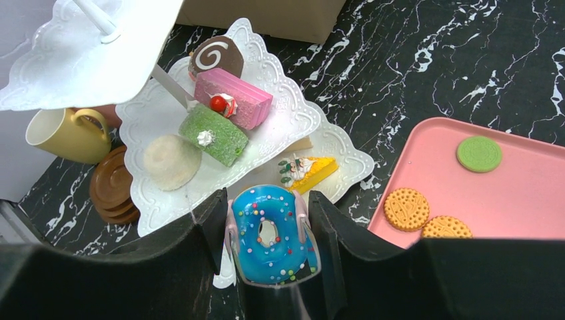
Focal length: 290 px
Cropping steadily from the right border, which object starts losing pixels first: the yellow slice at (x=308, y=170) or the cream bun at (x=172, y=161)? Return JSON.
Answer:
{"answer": "the yellow slice"}
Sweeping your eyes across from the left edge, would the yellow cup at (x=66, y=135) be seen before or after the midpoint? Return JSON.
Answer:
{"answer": "before"}
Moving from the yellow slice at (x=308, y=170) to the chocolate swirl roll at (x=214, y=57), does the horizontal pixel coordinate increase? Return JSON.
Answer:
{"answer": "no"}
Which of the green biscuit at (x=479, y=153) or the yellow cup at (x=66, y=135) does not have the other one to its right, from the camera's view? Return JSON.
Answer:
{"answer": "the green biscuit"}
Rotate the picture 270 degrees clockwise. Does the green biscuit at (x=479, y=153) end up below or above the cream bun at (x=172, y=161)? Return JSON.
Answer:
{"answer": "above"}
